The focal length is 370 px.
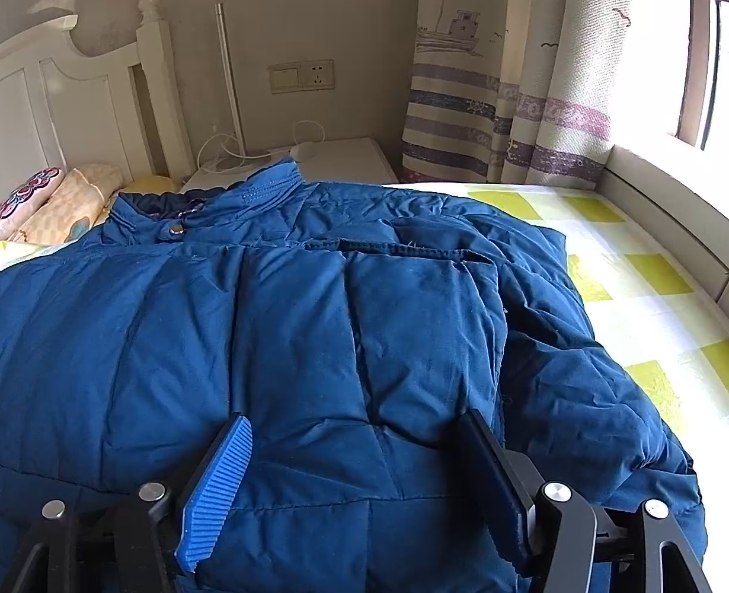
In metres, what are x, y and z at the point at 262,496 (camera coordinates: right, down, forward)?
(-0.028, 0.056, 0.089)

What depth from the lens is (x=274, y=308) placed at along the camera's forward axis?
0.13 metres

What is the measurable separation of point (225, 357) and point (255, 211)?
0.559 feet

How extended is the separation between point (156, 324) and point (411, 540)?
0.395 ft

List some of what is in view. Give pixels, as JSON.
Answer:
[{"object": "window ledge", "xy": [708, 222]}]

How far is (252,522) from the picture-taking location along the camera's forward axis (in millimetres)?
83

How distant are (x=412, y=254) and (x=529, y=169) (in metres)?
0.31

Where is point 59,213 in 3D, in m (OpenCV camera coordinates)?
(-0.747, -0.227, 0.655)

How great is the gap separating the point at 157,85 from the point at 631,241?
107.3cm

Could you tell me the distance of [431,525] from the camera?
0.08 metres

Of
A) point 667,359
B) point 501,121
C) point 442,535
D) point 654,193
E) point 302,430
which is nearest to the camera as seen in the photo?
point 442,535

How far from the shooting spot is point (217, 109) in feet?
2.85

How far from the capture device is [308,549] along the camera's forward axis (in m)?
0.08

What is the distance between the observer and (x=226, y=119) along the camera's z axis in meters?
0.89

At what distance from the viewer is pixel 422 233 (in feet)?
0.65

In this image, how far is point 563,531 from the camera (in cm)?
5.4

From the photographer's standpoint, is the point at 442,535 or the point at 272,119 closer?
the point at 442,535

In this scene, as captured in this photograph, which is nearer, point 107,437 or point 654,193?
point 107,437
